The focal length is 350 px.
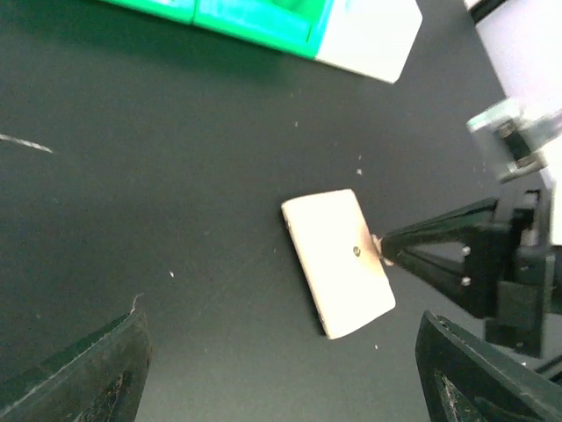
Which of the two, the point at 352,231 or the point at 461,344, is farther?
the point at 352,231

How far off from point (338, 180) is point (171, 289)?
0.587ft

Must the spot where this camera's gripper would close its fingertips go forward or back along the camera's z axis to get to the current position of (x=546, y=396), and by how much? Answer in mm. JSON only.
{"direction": "back", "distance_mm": 41}

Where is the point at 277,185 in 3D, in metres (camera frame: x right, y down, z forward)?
(-0.004, -0.023, 0.277)

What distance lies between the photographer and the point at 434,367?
0.084 m

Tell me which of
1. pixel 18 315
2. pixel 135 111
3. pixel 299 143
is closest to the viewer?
pixel 18 315

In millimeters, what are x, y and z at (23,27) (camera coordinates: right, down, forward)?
(-160, -115, 211)

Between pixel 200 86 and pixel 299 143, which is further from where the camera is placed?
pixel 299 143

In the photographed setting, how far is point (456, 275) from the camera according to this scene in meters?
0.225

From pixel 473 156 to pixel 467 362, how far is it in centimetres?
49.3

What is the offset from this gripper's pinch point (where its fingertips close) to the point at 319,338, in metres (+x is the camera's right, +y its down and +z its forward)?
(0.026, 0.057, 0.153)

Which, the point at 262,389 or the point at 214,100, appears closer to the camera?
the point at 262,389

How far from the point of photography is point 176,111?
24.9 cm

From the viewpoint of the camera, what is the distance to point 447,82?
53.2 centimetres

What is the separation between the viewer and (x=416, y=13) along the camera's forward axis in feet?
1.172

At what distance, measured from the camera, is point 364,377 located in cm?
25.9

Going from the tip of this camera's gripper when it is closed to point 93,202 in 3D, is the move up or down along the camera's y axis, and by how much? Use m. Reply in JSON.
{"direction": "up", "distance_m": 0.039}

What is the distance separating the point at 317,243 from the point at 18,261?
180 millimetres

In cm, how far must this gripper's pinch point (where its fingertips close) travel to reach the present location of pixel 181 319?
12.6

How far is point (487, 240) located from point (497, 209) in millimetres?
26

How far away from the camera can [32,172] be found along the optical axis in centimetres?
18.7

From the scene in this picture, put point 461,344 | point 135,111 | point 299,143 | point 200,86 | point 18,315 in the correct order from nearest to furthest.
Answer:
point 461,344 < point 18,315 < point 135,111 < point 200,86 < point 299,143

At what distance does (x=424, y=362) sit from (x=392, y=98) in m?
0.390

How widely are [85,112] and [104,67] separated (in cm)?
4.0

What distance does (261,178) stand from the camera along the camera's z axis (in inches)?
10.63

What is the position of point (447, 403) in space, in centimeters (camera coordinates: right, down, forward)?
(3.9, 4.4, 8.0)

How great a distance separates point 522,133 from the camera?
6.60 inches
